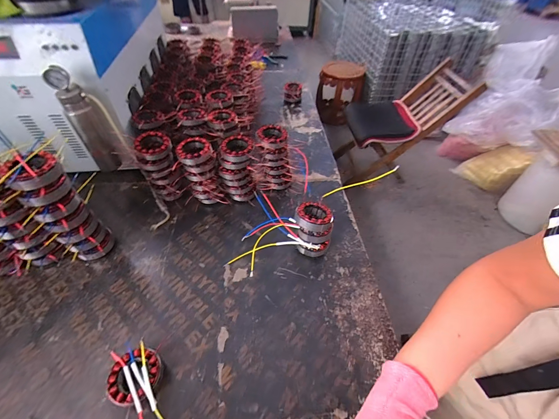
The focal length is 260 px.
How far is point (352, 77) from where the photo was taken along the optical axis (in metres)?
1.794

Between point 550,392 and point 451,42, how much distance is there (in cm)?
184.4

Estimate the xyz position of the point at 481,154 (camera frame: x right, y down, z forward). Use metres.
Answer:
(1.254, -0.343, 1.619)

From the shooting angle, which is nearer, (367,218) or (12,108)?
(12,108)

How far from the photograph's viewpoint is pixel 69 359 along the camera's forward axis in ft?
1.670

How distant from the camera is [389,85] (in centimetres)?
168.7

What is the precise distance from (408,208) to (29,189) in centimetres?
160.5

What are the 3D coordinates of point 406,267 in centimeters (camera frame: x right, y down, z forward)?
(60.2, 27.7, 124.0)

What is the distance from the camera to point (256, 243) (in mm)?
661

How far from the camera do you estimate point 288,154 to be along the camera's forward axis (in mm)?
723

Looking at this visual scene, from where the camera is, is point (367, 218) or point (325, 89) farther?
point (325, 89)

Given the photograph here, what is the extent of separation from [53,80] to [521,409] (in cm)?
106.4

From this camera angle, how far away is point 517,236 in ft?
4.536

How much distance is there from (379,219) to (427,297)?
1.504 feet

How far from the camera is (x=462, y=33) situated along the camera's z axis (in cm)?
159.8

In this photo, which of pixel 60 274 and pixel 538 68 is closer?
pixel 60 274

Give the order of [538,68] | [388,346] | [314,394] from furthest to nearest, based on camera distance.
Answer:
1. [538,68]
2. [388,346]
3. [314,394]

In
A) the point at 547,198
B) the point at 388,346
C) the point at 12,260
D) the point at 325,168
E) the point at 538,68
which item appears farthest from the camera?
the point at 538,68

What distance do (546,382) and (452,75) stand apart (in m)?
1.453

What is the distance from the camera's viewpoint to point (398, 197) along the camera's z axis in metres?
1.565

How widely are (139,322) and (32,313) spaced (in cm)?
23.8

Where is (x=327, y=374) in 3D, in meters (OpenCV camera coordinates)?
(0.092, 0.315, 0.499)

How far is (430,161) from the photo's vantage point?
1714 millimetres
